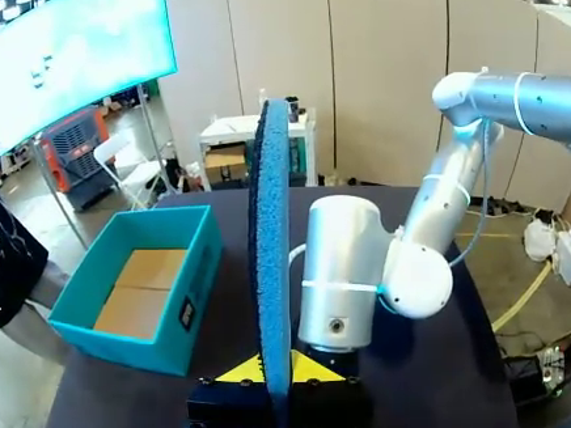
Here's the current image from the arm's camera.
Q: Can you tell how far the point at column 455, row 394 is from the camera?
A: Approx. 35 cm.
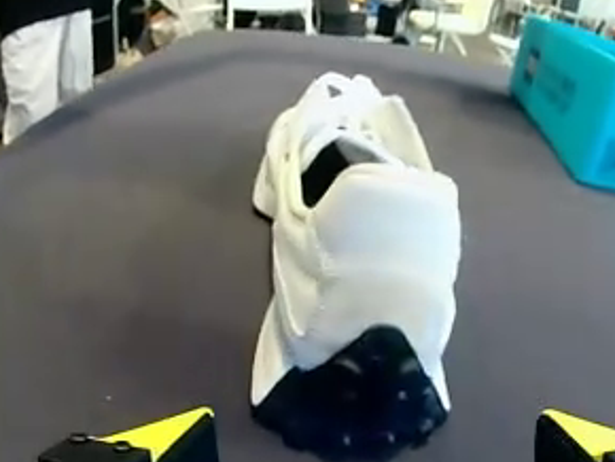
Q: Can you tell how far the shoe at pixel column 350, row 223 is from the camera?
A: Approx. 13 cm.
